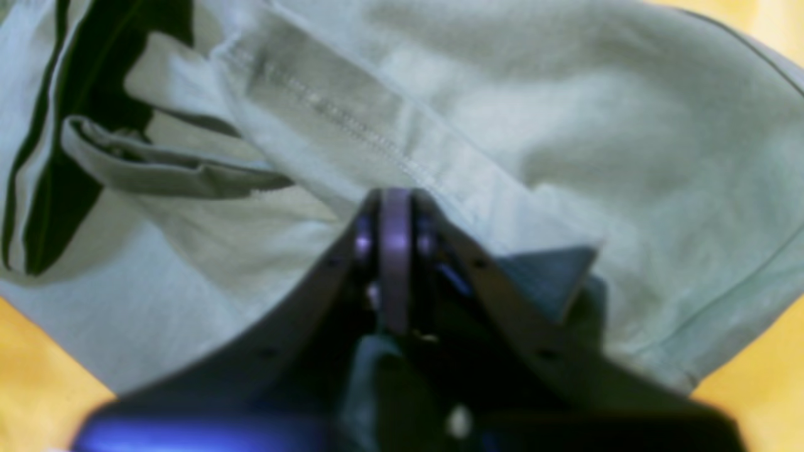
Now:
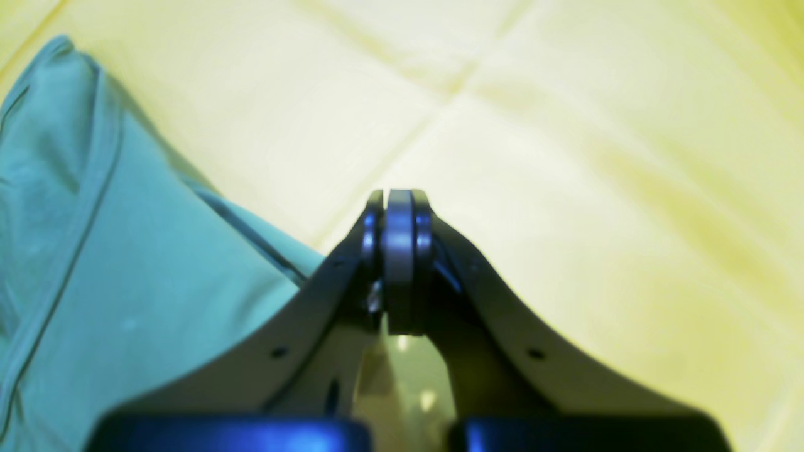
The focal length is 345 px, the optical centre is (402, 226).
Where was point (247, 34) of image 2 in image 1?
out of view
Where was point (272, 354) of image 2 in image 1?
on the gripper
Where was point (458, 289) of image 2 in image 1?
on the gripper
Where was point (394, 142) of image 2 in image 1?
out of view
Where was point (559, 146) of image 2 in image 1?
out of view
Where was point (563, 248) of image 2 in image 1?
out of view
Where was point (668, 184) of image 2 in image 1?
out of view
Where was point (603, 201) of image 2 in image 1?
out of view
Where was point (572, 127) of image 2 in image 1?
out of view
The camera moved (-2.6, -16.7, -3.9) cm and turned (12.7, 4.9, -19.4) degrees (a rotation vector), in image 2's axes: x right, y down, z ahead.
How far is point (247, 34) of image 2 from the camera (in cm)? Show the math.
In image 1: out of view, so can't triangulate
Depth by eye ≈ 21.5 cm
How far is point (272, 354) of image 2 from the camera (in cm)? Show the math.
In image 1: it moves with the camera, so can't triangulate
Depth by eye ≈ 5.8 cm
